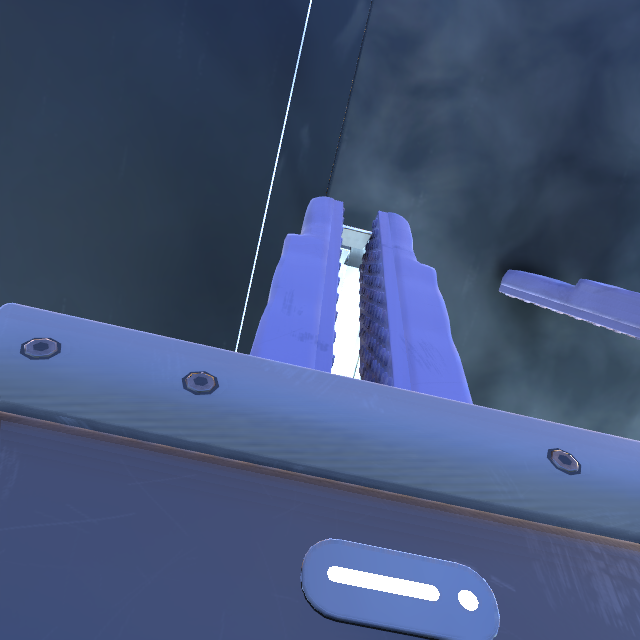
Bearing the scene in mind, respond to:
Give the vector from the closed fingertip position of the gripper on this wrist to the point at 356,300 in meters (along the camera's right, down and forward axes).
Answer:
(0.005, 0.020, 0.057)

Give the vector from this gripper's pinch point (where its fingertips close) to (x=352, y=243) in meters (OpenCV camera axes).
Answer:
(0.000, 0.002, -0.001)

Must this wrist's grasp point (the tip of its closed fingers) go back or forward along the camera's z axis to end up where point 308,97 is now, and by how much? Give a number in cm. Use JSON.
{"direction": "forward", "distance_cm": 5.2}

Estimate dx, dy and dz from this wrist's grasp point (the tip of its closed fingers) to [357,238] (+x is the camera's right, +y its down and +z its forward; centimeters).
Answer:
(0.1, 0.1, -0.6)

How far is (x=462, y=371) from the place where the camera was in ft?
0.35

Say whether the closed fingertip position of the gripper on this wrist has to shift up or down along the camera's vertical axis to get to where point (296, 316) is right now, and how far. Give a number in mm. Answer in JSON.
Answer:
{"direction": "down", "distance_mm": 28}

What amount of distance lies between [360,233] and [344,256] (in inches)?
0.88

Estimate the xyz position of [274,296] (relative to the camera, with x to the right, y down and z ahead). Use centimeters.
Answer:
(-1.0, -0.5, 11.4)

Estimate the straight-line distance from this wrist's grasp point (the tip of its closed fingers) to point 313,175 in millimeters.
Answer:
72

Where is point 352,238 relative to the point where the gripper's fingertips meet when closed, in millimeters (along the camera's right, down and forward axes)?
(0, 1, -5)

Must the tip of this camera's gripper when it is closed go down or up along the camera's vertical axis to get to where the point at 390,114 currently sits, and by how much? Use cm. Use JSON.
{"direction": "up", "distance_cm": 6.4}

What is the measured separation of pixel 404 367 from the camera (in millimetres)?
103

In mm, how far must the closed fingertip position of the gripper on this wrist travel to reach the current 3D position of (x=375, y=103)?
88

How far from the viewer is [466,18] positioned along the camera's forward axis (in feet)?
0.75

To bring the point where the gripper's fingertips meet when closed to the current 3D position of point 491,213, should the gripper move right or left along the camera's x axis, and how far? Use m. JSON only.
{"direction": "right", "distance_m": 0.069}

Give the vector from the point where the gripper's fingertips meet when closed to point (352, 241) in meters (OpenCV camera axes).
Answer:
(0.000, 0.002, -0.002)

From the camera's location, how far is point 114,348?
7.1 cm

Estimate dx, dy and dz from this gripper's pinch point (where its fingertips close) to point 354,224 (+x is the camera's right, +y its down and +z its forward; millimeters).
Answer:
(5, -16, 65)
